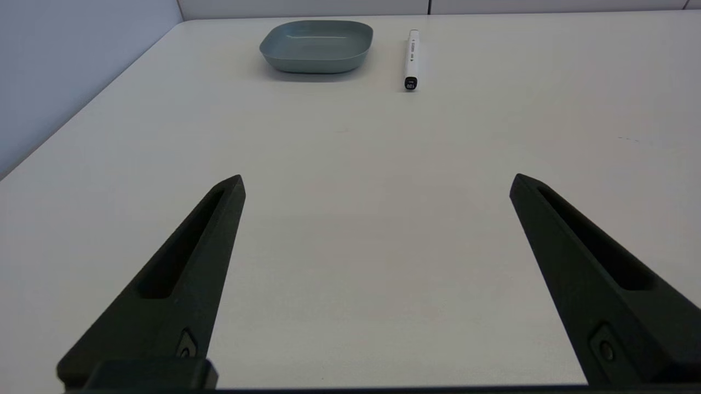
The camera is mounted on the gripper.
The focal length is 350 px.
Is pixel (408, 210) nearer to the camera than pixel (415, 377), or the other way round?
Looks like pixel (415, 377).

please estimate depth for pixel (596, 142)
Somewhere near 0.308 m.

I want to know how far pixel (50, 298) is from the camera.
About 0.205 m.

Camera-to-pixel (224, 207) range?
The depth is 0.100 m.

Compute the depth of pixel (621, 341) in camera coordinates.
0.069 m, roughly.

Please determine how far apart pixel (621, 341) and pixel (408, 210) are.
Somewhere around 0.184 m.

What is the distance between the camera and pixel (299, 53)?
It's 0.449 m away.

